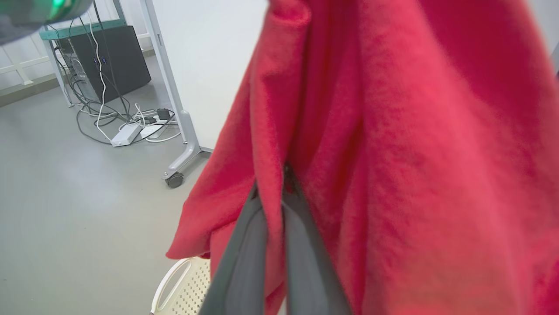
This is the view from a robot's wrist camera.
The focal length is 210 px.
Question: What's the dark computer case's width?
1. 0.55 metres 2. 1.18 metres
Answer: 1

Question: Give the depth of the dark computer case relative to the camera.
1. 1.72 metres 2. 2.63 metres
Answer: 1

